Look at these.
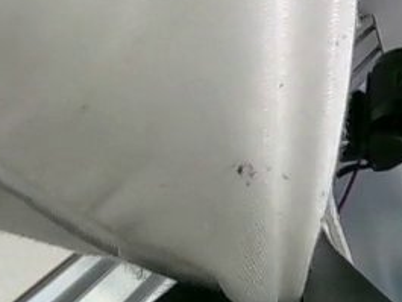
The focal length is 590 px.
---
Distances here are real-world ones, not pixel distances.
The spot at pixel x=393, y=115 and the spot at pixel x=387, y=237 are 33 centimetres apart.
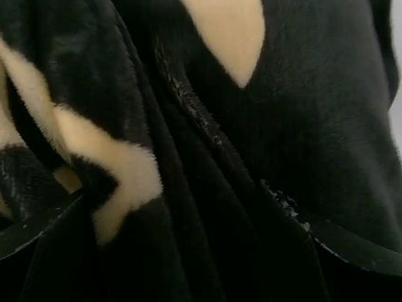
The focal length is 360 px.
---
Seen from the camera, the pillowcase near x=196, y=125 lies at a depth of 13 centimetres.
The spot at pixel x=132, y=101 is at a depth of 12 centimetres.
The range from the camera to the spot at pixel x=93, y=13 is 12 centimetres.
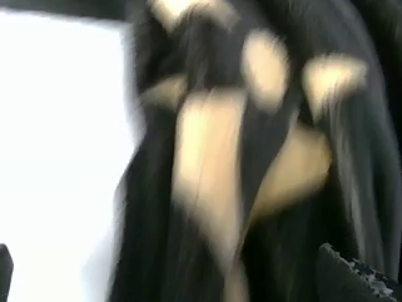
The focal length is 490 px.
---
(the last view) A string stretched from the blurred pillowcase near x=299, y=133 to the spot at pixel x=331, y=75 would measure 2 centimetres.
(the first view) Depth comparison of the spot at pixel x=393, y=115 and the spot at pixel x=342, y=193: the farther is the spot at pixel x=342, y=193.
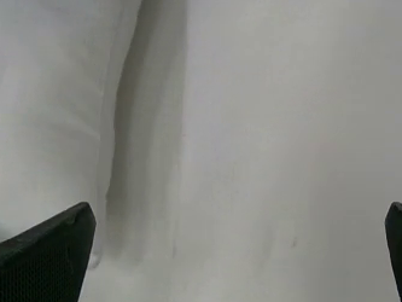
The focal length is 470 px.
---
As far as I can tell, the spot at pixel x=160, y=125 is 55 centimetres from the camera.
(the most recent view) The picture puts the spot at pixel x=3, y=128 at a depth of 45 centimetres.
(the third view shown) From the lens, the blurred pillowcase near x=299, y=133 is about 16 centimetres away.
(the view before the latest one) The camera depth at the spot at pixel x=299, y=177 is 16 centimetres.
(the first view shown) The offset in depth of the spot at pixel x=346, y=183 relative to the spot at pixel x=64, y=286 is 32 centimetres.
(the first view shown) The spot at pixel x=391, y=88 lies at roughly 45 centimetres from the camera.
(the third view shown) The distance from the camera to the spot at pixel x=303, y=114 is 16 centimetres.
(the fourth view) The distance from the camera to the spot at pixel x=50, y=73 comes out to 47 centimetres.
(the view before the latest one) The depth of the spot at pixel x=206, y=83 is 15 centimetres.
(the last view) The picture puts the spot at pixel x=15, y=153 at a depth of 45 centimetres.
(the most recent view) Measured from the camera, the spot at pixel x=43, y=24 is 47 centimetres away.
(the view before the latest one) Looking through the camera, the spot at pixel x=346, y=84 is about 15 centimetres away.
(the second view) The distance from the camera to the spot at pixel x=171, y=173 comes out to 12 centimetres.
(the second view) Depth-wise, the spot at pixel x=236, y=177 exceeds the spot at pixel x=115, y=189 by 2 centimetres.
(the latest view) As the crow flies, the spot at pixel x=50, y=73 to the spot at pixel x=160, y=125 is 13 centimetres.
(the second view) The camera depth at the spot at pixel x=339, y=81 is 14 centimetres.
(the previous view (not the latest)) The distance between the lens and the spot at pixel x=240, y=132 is 15 centimetres.
